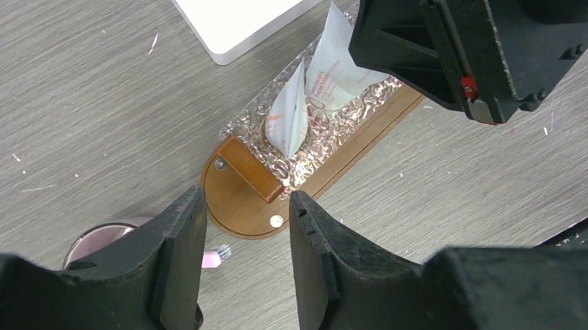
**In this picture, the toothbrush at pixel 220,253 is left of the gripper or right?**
Left.

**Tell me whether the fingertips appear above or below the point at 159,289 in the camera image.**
Above.

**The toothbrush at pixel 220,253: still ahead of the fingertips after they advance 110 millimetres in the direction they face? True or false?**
False.

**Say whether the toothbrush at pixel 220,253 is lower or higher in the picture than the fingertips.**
Lower.

